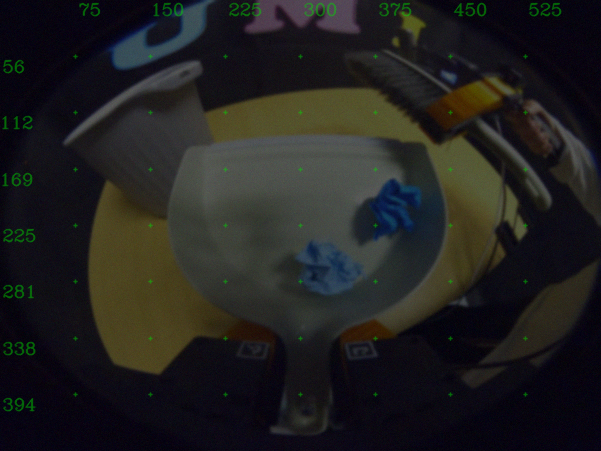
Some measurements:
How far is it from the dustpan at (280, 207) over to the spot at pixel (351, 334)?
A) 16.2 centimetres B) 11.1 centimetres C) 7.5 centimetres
B)
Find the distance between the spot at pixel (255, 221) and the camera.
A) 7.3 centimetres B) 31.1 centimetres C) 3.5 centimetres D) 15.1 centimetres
D)
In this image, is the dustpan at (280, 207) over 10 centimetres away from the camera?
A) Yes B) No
A)
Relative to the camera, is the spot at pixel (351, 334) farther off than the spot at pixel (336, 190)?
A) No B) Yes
A)
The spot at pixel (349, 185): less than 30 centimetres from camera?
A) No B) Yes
B)
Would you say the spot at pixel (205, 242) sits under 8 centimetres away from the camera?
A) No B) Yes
A)
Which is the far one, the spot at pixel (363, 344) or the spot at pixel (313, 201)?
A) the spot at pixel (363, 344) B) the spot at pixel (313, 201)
B)
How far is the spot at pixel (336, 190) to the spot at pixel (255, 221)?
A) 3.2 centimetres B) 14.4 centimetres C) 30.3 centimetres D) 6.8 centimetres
D)
